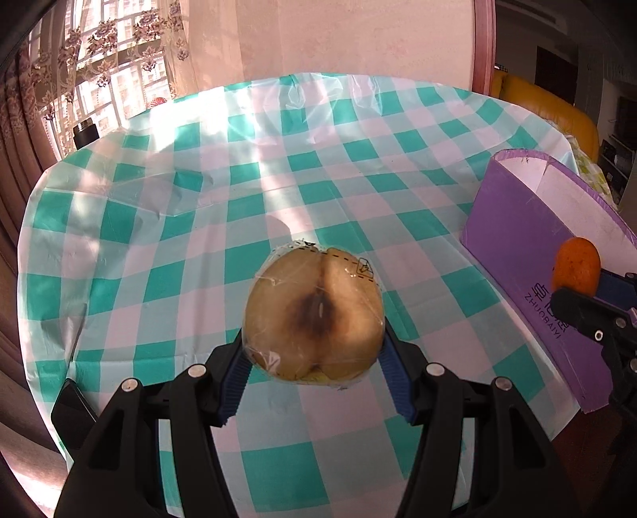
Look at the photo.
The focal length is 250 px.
From the lens, the spot at (400, 101) is about 444 millimeters away.
From the camera's viewpoint, the farther of the spot at (397, 134) and the spot at (331, 257) is the spot at (397, 134).
The image puts the spot at (509, 369) at a depth of 160 millimeters.
Looking at the spot at (136, 169) and the spot at (438, 135), the one further back is the spot at (438, 135).
